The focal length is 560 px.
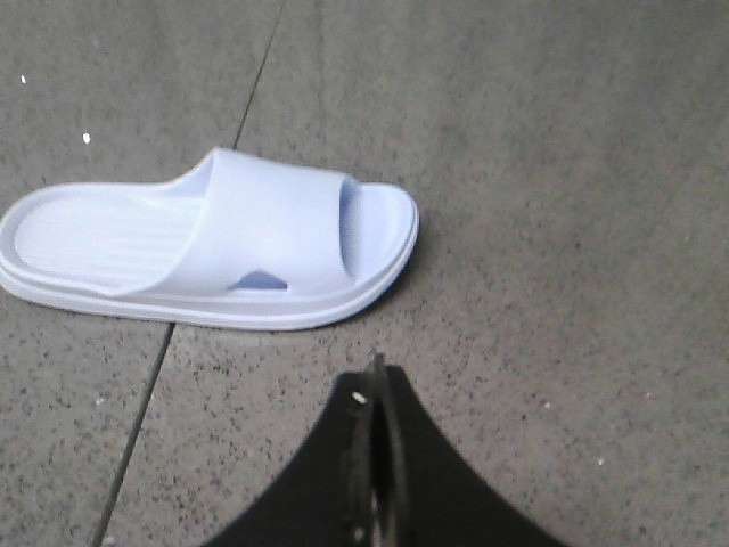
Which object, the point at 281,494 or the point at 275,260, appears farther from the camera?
the point at 275,260

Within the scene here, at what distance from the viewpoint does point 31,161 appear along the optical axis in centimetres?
39.2

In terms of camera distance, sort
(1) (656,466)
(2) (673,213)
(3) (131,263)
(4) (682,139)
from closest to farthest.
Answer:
(1) (656,466) < (3) (131,263) < (2) (673,213) < (4) (682,139)

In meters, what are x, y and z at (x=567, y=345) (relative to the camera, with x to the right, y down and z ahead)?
(0.113, 0.047, 0.307)

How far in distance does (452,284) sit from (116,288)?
0.611 ft

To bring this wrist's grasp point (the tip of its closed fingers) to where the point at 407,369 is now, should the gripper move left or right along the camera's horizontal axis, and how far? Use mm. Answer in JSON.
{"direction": "right", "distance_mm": 21}

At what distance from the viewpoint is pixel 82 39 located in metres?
0.506

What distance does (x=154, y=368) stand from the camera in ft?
0.956

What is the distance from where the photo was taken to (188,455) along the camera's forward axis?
26.2 centimetres

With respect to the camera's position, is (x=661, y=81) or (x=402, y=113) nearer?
(x=402, y=113)

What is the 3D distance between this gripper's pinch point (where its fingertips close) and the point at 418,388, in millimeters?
176

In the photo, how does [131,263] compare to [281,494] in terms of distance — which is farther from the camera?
[131,263]

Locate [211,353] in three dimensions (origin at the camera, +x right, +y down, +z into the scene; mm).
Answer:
(-79, 50, 297)

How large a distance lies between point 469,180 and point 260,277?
176mm

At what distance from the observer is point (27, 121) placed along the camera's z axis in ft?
1.384

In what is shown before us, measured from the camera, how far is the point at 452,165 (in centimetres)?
40.3

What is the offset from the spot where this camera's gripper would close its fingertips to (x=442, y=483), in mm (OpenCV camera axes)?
(8, -3, -43)

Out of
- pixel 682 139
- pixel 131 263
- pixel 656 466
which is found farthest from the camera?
pixel 682 139

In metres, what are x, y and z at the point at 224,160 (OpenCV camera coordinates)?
(-0.075, -0.055, 0.310)

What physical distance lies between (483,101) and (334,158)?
5.61 inches

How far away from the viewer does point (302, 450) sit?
83 millimetres

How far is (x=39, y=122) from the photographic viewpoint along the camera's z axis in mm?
421

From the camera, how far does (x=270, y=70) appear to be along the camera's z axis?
481 mm

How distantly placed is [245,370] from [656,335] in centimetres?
22.5

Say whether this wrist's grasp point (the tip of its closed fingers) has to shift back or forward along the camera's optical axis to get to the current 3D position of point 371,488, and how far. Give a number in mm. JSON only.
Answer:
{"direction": "back", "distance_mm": 18}

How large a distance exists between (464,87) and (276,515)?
452 mm

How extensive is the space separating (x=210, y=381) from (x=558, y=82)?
0.378 meters
